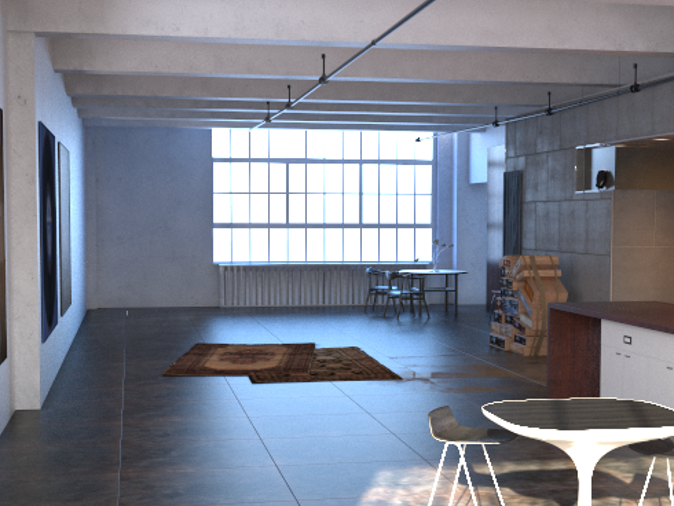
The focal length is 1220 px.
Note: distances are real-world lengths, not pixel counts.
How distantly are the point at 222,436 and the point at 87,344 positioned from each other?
306 inches

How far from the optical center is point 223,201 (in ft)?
81.2

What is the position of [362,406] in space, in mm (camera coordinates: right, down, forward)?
(244, 1459, 11530)

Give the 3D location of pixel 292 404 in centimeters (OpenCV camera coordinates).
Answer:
(-42, 146, 1164)

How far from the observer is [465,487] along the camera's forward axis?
8008 millimetres

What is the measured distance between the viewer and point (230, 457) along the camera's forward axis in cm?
910

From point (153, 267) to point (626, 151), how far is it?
39.4 ft

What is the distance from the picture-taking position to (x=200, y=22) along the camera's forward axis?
11.5m

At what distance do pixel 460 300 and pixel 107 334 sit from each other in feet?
28.9

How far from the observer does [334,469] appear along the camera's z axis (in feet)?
28.3

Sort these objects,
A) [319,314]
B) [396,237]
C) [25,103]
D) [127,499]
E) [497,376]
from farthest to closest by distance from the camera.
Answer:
[396,237] > [319,314] > [497,376] > [25,103] > [127,499]

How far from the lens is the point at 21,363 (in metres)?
11.4

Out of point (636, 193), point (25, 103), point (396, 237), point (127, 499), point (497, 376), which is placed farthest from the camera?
point (396, 237)

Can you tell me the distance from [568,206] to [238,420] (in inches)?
280

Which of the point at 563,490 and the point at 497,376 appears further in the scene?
the point at 497,376

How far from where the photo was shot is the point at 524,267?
15.9m

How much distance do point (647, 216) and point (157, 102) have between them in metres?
7.92

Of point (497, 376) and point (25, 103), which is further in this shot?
point (497, 376)

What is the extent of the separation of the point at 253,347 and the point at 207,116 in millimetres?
5799

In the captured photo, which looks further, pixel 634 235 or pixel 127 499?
pixel 634 235

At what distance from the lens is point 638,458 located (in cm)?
894

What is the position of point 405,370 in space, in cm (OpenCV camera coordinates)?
(80, 138, 1423)

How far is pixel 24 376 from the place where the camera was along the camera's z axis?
11418 millimetres
